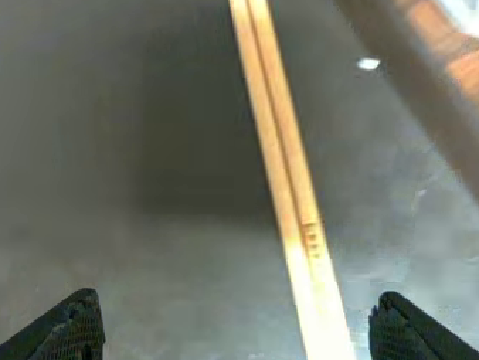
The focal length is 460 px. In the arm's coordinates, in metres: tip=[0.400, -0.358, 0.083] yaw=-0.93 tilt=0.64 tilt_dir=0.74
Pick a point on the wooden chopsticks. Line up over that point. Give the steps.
Wooden chopsticks: at (268, 139)
Where the gripper would land: (250, 279)
Error right in the image ~ 0.006 m
Error up in the image ~ 0.054 m
Image right, in the arm's axes = (cos(yaw), sin(yaw)) = (cos(-0.93), sin(-0.93)) = (0.598, -0.802)
Image up, in the arm's axes = (-sin(yaw), cos(yaw)) = (0.802, 0.598)
Move = error right * image right + error up * image up = 0.006 * (0.598, -0.802) + 0.054 * (0.802, 0.598) = (0.047, 0.027) m
Target = tip + move = (0.400, -0.358) + (0.047, 0.027) = (0.447, -0.331) m
Distance to move = sqrt(0.047**2 + 0.027**2) = 0.054 m
Lined up before the move (within 0.02 m)? 0.054 >= 0.02, so no
